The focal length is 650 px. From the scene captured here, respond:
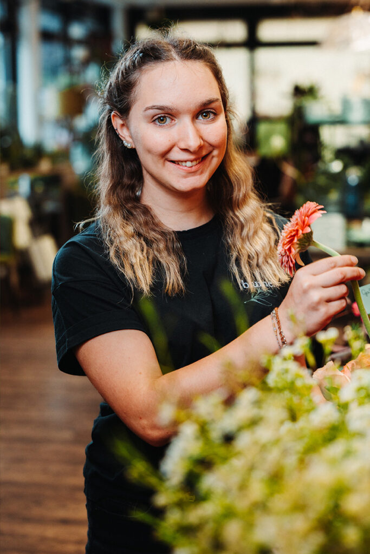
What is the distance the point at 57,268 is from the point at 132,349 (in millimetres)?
243

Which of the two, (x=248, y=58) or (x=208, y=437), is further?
(x=248, y=58)

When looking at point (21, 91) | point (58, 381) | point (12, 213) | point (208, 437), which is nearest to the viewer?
point (208, 437)

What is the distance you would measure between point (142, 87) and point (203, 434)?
0.87 metres

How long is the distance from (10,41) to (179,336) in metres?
8.40

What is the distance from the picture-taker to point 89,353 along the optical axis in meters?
1.13

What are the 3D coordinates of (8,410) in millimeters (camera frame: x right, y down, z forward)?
(-1034, 785, 3779)

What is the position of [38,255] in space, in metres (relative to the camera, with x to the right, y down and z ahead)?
(-1.43, -0.21, 6.32)

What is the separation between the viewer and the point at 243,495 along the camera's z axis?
483 mm

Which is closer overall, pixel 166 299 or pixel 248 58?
pixel 166 299

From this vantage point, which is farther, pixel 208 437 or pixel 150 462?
pixel 150 462

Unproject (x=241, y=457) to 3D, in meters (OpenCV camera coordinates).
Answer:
(0.05, 0.15, 0.52)

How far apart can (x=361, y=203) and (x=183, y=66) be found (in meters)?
2.95

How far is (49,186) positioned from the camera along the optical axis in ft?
24.6

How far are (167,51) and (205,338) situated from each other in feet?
1.87

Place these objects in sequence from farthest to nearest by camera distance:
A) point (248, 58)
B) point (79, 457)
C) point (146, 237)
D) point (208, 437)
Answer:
point (248, 58) > point (79, 457) > point (146, 237) > point (208, 437)

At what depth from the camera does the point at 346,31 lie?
648 centimetres

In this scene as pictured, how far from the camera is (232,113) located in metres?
1.54

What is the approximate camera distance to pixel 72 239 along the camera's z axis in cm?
128

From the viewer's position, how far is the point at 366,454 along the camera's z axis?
50cm

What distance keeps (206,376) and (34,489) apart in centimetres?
215

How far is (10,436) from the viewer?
343 cm

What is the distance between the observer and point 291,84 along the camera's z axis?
37.8 feet
